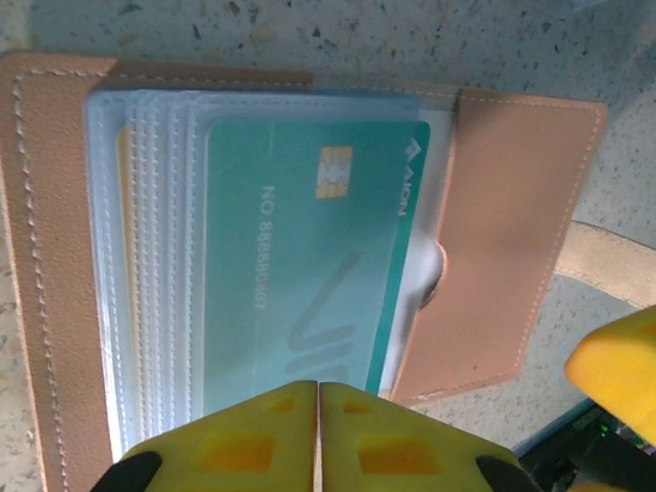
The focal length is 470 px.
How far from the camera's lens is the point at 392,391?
0.506ft

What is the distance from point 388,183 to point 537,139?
0.216ft

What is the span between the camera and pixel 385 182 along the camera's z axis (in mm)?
104

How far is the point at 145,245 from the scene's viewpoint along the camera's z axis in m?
0.084

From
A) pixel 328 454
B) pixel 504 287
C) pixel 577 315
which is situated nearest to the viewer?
pixel 328 454

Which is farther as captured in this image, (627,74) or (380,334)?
(627,74)

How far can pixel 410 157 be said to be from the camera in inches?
4.15

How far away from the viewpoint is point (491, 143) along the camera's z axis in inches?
5.23

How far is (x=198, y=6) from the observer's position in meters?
0.081

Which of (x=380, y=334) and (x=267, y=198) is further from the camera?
(x=380, y=334)

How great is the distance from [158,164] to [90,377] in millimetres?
49

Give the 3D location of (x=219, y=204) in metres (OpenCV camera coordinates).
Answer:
(-0.020, -0.007, 0.083)

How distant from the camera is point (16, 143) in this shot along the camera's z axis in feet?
0.233

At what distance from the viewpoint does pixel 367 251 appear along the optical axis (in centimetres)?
11.0

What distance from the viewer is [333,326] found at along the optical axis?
0.114 metres

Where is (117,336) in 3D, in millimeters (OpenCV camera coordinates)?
(-42, 18, 90)

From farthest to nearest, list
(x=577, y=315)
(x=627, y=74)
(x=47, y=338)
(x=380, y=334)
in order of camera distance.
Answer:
(x=577, y=315)
(x=627, y=74)
(x=380, y=334)
(x=47, y=338)

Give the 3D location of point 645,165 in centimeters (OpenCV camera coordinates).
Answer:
(17.3, -4.4, 25.6)

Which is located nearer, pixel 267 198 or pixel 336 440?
pixel 336 440

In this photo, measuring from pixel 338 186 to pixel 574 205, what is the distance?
0.364 ft

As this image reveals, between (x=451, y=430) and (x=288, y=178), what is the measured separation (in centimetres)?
5.2

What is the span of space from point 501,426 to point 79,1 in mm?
288
